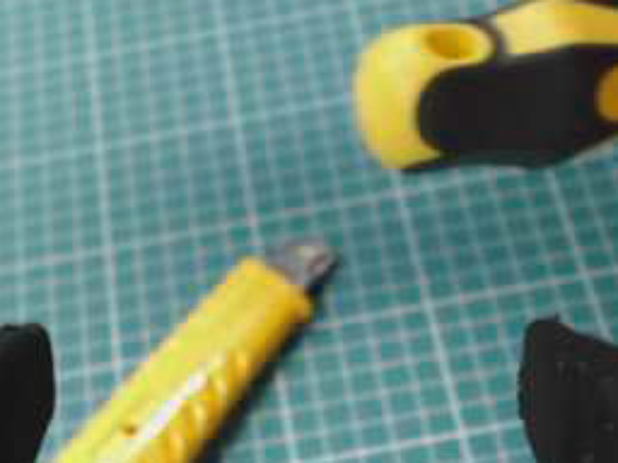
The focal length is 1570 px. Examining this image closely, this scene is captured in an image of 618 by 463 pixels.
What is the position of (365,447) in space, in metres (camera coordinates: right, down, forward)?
(0.016, 0.061, 0.438)

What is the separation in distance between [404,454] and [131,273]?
11.0 centimetres

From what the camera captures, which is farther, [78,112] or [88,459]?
[78,112]

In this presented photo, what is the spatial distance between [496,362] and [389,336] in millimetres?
33

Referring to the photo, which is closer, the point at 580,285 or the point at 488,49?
the point at 488,49

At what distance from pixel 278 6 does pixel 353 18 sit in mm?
28

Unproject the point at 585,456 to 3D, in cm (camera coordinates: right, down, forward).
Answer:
(2.4, 1.9, 13.5)

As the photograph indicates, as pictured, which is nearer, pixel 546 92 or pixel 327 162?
pixel 546 92

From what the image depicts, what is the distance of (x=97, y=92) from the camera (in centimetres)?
54.4

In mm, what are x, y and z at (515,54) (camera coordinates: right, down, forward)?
(35, -30, 272)

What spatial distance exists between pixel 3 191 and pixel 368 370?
0.473ft

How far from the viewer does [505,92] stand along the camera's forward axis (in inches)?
10.69

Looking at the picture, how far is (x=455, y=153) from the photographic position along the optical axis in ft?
0.90

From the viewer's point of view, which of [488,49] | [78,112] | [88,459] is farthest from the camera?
[78,112]

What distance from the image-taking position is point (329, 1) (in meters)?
0.56

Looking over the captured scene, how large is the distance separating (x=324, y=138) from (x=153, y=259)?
0.234ft

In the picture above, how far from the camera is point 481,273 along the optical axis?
0.47m

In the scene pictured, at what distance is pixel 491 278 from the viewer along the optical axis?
0.47 metres

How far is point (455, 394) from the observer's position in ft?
1.47

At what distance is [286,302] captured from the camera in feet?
1.51

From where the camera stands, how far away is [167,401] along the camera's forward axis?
1.433 feet

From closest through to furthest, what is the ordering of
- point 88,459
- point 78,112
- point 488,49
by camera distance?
1. point 488,49
2. point 88,459
3. point 78,112
